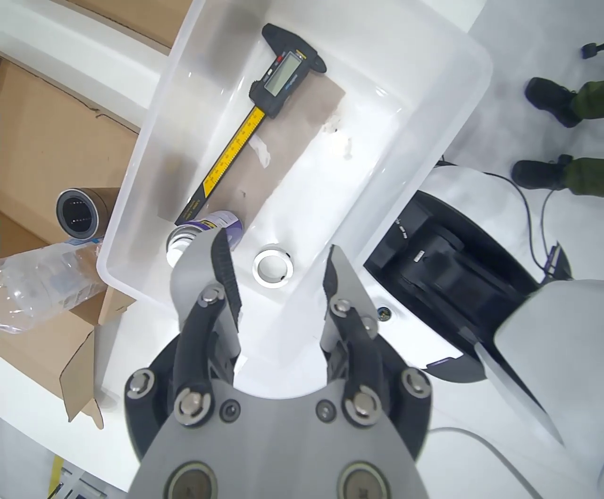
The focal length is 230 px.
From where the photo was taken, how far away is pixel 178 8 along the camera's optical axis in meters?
0.213

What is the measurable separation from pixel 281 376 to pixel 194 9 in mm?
417

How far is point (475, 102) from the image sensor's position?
14.3 cm

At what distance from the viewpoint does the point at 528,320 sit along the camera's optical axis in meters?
0.301

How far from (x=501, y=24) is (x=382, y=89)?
113.1 centimetres

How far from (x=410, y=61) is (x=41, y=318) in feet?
1.358

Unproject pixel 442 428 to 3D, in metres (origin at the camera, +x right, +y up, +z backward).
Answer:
(0.889, -0.996, -1.197)

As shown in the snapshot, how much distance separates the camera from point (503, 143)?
0.847 meters

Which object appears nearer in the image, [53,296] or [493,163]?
[53,296]

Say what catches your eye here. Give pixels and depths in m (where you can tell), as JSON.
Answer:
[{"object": "caliper", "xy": [278, 81], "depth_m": 0.213}, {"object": "ring", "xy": [272, 269]}]

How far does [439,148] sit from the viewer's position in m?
0.154

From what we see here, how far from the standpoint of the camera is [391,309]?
0.693 meters

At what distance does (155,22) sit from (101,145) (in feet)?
0.482

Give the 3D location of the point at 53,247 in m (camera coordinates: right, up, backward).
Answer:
(-0.216, 0.004, -0.197)

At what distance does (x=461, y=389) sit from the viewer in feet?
3.596

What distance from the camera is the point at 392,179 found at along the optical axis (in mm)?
199

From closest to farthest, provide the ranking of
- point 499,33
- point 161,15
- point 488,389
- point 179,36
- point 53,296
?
point 179,36, point 53,296, point 161,15, point 499,33, point 488,389
